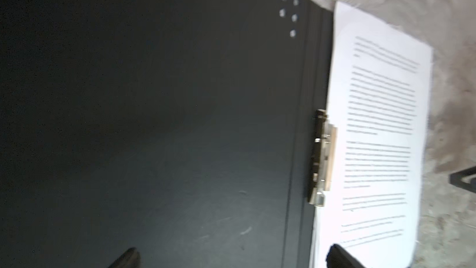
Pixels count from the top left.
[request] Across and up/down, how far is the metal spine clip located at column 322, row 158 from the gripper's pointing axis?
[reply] right by 10.1 cm, then down by 2.2 cm
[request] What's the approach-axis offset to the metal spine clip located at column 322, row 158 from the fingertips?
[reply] about 12.4 cm
